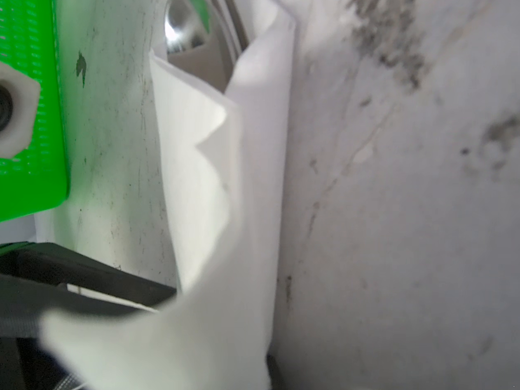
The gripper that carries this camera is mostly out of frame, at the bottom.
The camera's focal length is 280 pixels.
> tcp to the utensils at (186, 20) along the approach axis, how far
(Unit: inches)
It's 1.7 in.
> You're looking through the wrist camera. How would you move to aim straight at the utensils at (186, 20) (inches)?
Translate 0.6 in to the left and 3.9 in up.
